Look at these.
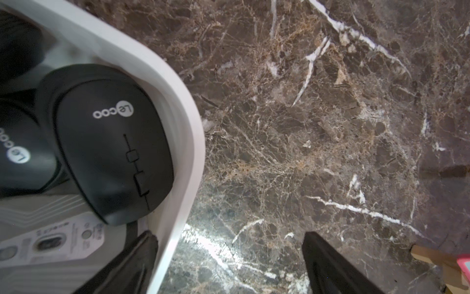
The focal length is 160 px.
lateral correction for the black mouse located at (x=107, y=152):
left
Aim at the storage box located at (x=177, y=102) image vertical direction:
up
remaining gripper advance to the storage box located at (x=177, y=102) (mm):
23
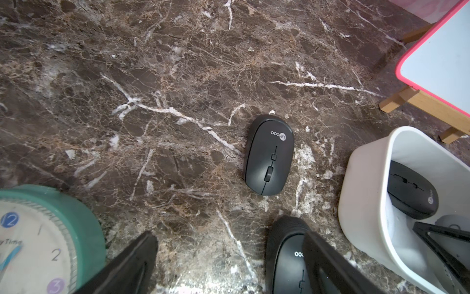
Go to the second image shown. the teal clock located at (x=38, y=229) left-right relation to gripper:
left
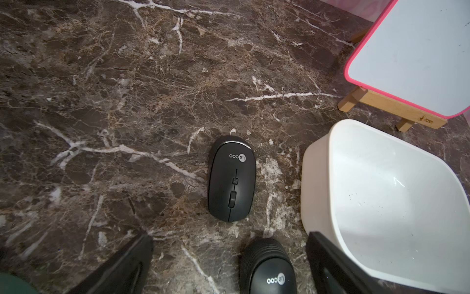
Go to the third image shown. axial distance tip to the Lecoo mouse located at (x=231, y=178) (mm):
88
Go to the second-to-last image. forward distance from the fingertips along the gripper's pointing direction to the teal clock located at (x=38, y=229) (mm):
21
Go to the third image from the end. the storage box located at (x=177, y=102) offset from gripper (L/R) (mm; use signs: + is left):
27
